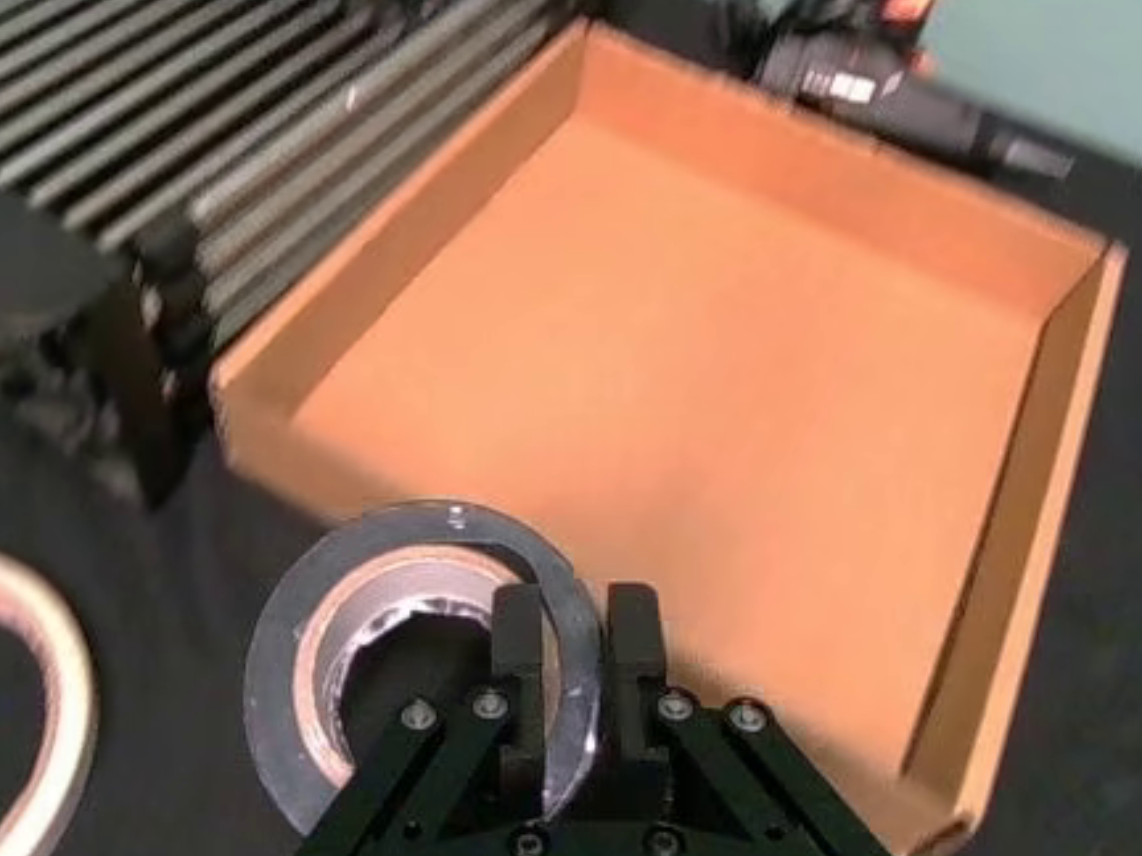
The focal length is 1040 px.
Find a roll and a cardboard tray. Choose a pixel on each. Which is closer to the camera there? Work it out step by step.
Roll: pixel (379, 608), depth: about 18.5 cm
Cardboard tray: pixel (717, 336), depth: about 33.9 cm
Comparison: 18.5 < 33.9
Closer: roll
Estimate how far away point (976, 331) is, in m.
0.35
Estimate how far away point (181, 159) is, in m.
0.36
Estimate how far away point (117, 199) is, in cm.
34.1
